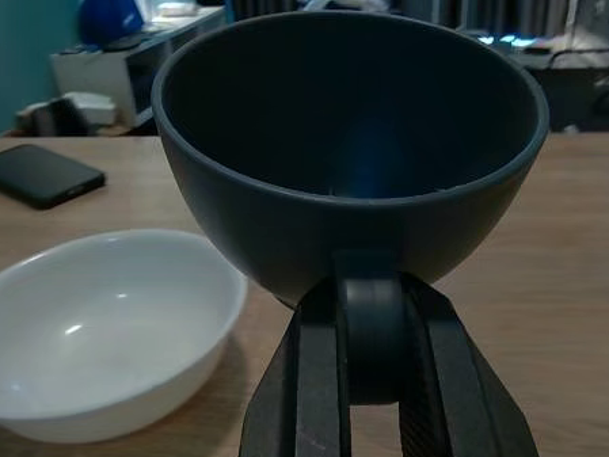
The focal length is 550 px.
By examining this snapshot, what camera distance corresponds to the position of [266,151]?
0.167 meters

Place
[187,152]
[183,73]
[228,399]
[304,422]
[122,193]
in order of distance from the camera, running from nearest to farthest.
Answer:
1. [304,422]
2. [187,152]
3. [183,73]
4. [228,399]
5. [122,193]

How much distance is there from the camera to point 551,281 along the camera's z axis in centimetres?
33.5

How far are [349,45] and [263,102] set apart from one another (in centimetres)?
3.0

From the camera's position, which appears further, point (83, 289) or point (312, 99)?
point (83, 289)

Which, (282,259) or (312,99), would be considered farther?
(312,99)

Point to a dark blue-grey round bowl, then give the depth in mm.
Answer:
(347, 148), 173 mm

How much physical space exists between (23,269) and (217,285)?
0.111 meters

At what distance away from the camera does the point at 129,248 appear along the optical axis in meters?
0.322

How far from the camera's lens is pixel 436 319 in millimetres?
87

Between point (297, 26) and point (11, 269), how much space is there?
231mm

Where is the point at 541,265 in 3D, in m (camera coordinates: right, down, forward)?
(0.150, 0.023, 0.351)

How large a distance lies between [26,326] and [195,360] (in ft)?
0.399

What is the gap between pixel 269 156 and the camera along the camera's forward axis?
168mm

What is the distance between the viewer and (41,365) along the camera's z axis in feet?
0.927

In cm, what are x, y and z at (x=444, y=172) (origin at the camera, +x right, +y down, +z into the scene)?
(4.0, -1.6, 16.1)

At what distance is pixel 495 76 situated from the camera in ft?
0.457

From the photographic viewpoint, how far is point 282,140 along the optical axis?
167mm
